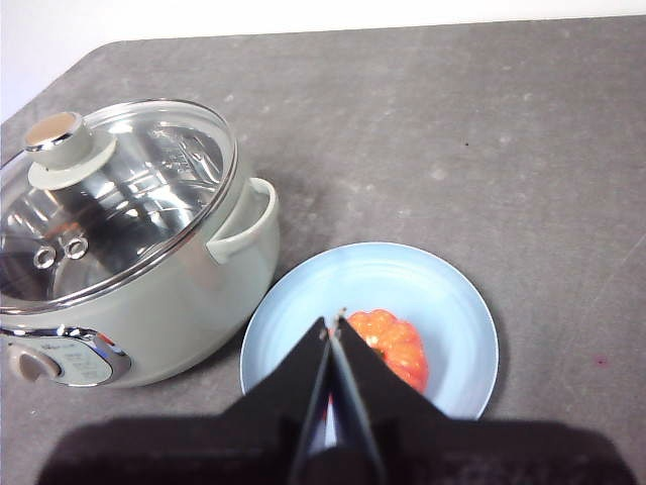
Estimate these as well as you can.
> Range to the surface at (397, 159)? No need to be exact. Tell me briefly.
From the viewpoint of this photo, the surface at (397, 159) is 522 millimetres away.
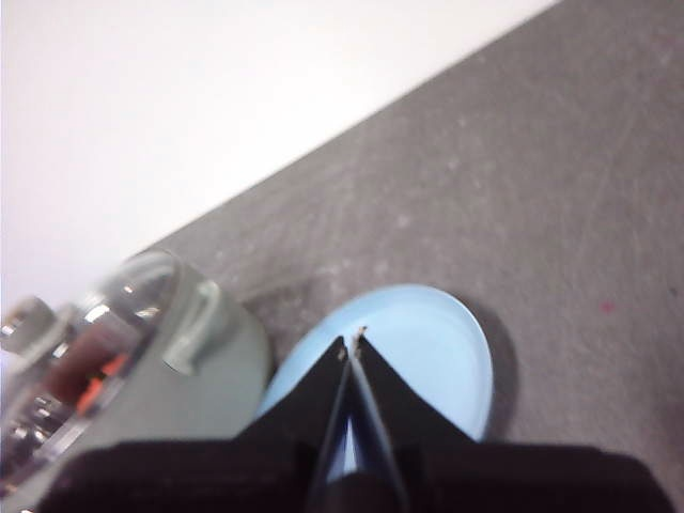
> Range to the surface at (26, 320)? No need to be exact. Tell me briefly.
From the viewpoint of this photo, the surface at (26, 320) is 374 millimetres away.
